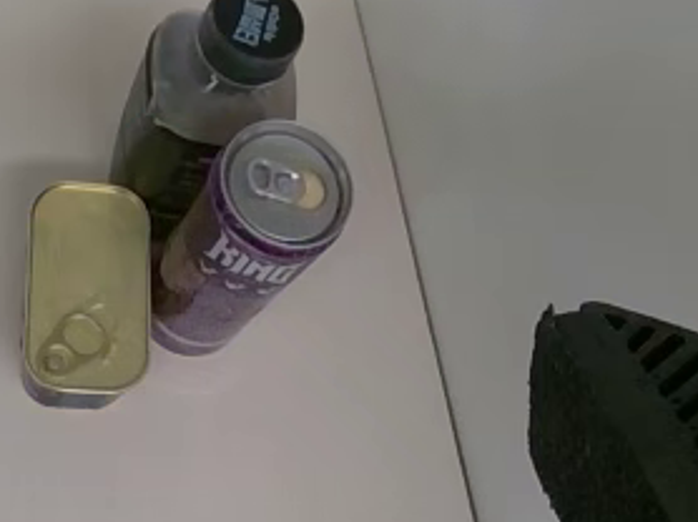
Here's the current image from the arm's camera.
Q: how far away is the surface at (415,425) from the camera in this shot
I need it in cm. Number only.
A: 53.8
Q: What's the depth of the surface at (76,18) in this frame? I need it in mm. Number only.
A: 545
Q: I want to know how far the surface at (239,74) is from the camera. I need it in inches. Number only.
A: 15.4
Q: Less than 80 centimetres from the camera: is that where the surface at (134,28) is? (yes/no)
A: yes
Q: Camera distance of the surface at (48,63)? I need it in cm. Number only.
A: 52.7
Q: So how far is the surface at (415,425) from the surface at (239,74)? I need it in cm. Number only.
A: 23.4
